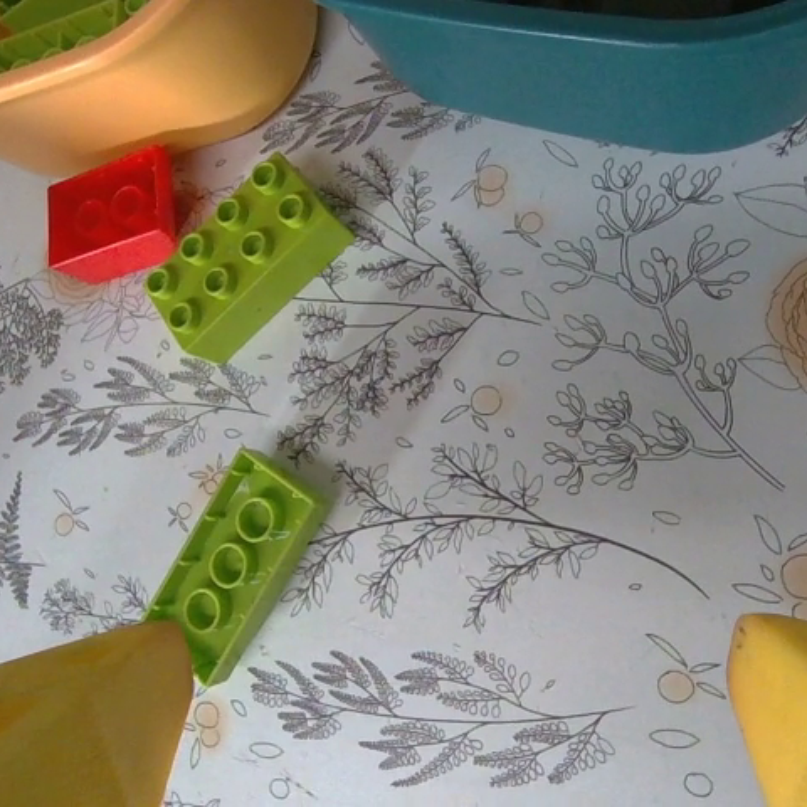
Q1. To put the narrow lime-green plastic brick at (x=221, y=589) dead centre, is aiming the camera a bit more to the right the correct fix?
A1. no

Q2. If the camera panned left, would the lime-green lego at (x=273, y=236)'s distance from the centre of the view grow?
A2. no

